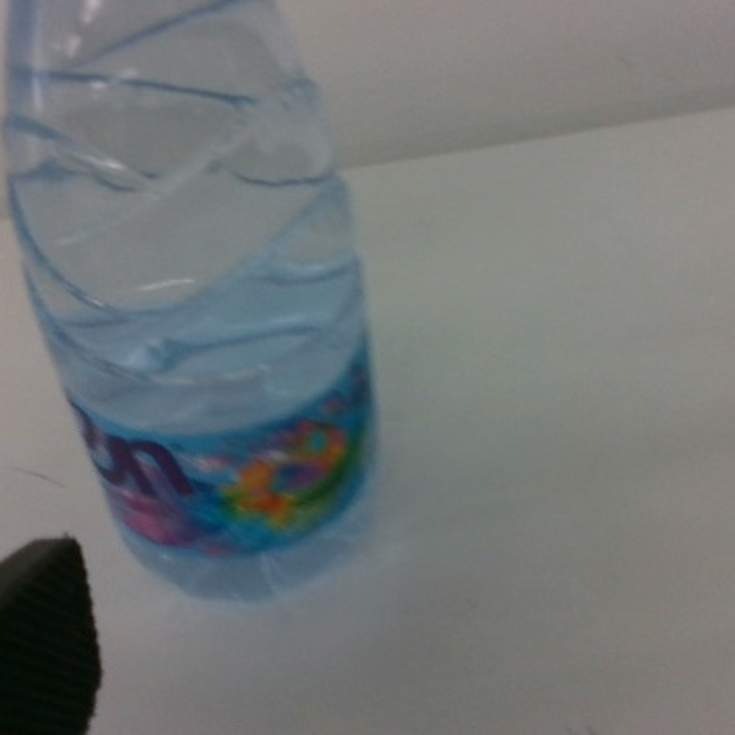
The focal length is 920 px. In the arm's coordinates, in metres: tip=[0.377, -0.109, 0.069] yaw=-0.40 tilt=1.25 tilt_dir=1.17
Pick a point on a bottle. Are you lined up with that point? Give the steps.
Bottle: at (241, 497)
Going straight down, the gripper lands: below the image
Gap right in the image ≈ -0.035 m
Gap up in the image ≈ 0.052 m
Image right, in the arm's axes = (cos(yaw), sin(yaw)) = (cos(-0.40), sin(-0.40)) = (0.921, -0.389)
Image up, in the arm's axes = (-sin(yaw), cos(yaw)) = (0.389, 0.921)
Move = gap right × image right + gap up × image up = -0.035 × (0.921, -0.389) + 0.052 × (0.389, 0.921) = (-0.012, 0.062) m
Target = tip + move = (0.377, -0.109) + (-0.012, 0.062) = (0.365, -0.047) m
Length of the move = √((-0.012)² + 0.062²) = 0.063 m
Lined up (within 0.02 m)? 0.063 ≥ 0.02, so no
